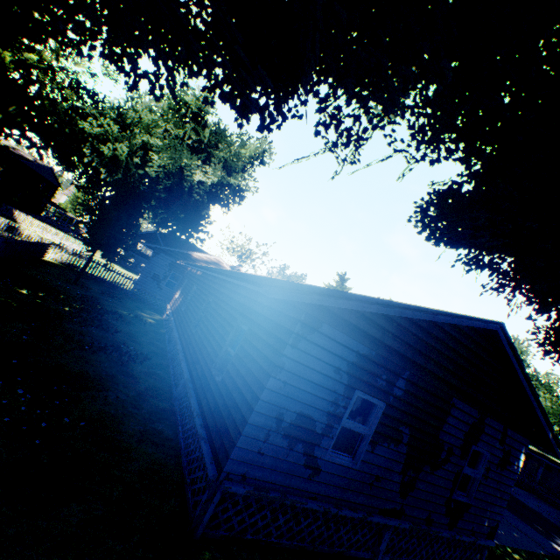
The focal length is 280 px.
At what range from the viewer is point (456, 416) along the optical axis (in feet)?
25.5

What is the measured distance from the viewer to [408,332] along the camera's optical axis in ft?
22.1

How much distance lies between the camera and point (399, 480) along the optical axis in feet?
23.1

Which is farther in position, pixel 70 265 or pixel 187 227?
pixel 187 227

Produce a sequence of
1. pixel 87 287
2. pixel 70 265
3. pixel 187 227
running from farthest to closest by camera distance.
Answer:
pixel 187 227 → pixel 70 265 → pixel 87 287

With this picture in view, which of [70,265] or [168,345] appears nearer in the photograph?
[168,345]

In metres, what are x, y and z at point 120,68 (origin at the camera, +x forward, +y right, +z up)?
(5.54, -3.16, 4.18)

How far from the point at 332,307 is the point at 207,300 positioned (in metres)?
8.16

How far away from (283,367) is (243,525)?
3.19 m

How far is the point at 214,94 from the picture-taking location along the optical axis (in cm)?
681

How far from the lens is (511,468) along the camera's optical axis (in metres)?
9.17

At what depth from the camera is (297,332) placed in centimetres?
549

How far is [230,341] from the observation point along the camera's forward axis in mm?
8125

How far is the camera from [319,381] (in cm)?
580

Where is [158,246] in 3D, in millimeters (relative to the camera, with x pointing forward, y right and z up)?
(23953, -10367, 2882)

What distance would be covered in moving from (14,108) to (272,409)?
13169mm

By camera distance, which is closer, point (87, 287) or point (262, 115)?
point (262, 115)

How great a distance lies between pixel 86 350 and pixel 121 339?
2.87 meters

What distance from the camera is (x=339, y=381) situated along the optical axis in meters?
6.00

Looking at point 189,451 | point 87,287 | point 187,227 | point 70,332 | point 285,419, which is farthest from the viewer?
point 187,227

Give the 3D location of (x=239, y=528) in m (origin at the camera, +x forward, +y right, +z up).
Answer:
(5.42, -0.79, -4.82)

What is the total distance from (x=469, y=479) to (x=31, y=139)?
21.1m

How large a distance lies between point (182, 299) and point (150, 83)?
14.3m
